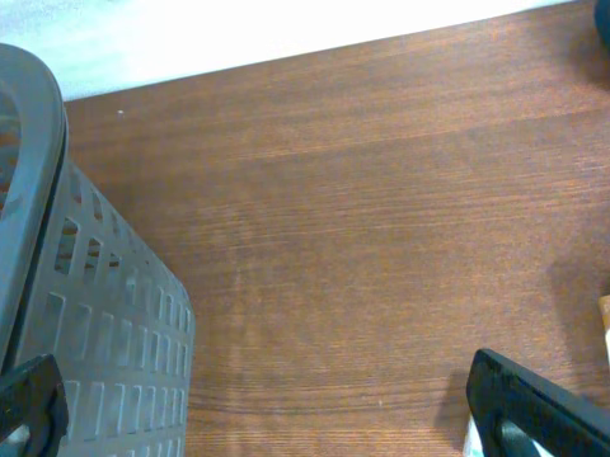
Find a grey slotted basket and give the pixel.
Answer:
[51, 292]

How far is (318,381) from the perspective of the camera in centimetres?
37.4

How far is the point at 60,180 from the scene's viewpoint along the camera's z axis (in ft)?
0.509

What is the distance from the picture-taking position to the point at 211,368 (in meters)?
0.392

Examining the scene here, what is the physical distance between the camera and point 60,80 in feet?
1.804

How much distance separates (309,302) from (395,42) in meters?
0.337

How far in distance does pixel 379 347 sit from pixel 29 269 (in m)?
0.304

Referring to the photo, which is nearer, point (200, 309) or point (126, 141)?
point (200, 309)

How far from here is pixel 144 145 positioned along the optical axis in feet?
1.700

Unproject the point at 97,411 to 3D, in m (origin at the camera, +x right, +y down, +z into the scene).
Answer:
(-0.111, 0.098, 0.209)

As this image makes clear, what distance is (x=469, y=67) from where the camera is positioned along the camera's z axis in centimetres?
48.2

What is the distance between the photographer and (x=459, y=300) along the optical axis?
38.4cm

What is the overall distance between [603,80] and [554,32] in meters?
0.079

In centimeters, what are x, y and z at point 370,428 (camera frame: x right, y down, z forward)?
(5.5, 16.9, 35.3)

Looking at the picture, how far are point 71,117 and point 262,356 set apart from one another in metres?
0.440

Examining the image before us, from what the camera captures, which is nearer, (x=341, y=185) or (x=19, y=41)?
(x=341, y=185)

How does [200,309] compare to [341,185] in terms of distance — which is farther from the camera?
[341,185]

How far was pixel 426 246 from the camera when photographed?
0.408 meters
